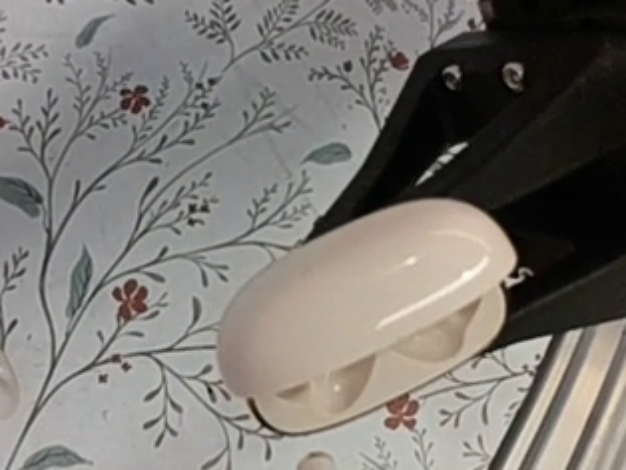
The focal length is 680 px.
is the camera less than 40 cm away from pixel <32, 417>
yes
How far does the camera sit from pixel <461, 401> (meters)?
0.317 m
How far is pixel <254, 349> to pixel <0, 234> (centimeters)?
18.9 cm
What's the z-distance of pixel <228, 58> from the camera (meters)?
0.310 m
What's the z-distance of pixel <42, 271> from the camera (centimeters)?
25.4 cm
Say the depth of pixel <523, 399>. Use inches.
13.1 in
